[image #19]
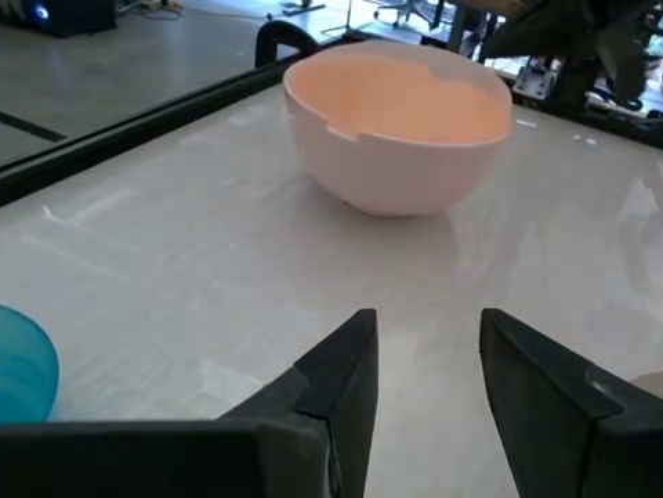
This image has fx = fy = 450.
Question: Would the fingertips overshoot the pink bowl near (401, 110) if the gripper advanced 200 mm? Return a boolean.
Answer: False

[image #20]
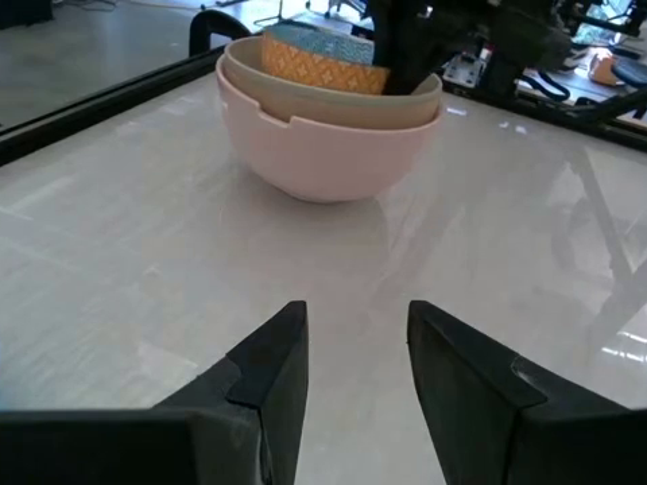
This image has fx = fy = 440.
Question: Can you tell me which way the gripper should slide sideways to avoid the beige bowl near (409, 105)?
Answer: Left

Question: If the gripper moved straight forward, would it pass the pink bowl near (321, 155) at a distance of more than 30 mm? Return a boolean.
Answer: False

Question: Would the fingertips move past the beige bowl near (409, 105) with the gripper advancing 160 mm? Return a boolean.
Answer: False

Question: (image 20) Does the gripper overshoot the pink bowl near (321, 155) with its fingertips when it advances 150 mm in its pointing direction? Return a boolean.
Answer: False

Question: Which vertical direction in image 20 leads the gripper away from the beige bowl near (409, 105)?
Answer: Down

